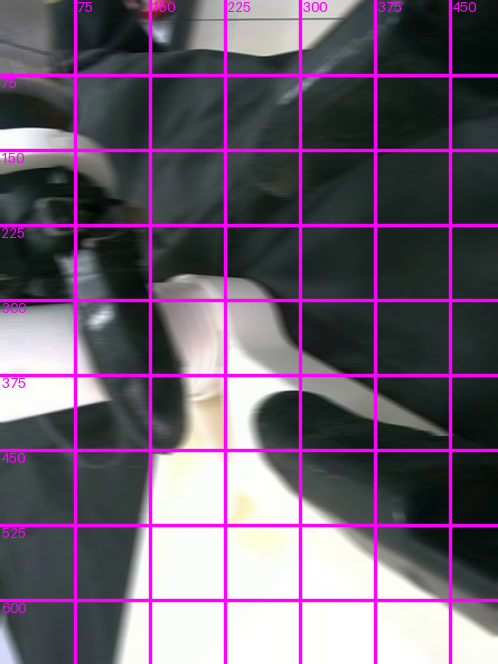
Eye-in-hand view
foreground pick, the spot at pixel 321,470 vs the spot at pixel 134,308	spot at pixel 321,470
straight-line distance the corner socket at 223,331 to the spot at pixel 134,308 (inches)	2.1
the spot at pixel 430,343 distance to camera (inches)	6.1
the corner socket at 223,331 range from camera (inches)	6.9
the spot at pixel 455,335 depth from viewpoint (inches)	5.8
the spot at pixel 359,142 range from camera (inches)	3.1
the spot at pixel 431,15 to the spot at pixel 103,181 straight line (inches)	5.2
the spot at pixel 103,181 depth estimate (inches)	6.2
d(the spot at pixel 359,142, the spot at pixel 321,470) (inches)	2.3
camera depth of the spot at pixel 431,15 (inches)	2.1
